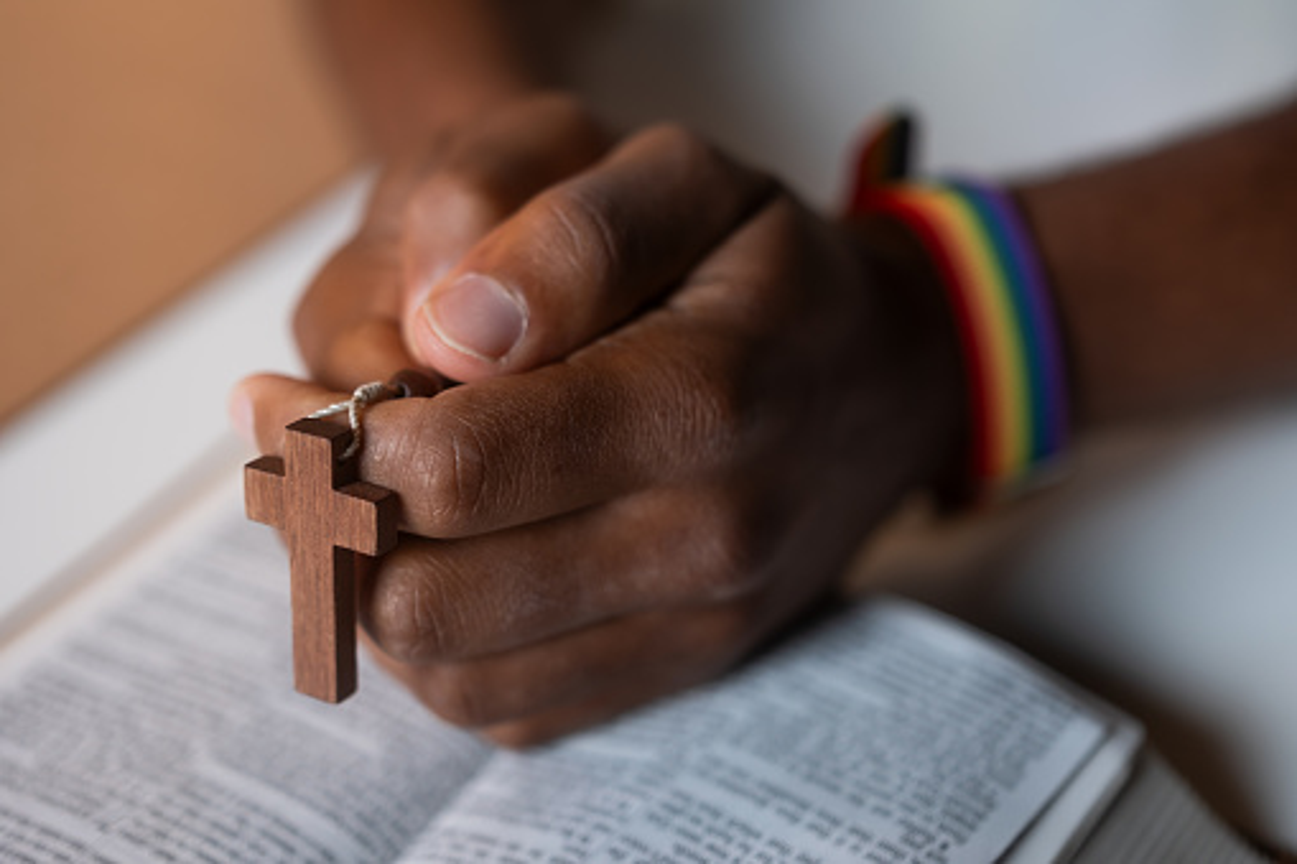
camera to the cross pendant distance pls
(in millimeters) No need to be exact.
284mm
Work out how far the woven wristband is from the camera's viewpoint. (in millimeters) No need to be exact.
394mm
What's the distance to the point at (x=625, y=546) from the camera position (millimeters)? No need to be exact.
311mm
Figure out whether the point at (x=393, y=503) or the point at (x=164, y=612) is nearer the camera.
the point at (x=393, y=503)
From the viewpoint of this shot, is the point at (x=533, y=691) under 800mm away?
yes
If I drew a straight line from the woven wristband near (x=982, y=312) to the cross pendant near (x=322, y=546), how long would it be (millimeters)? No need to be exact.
159mm
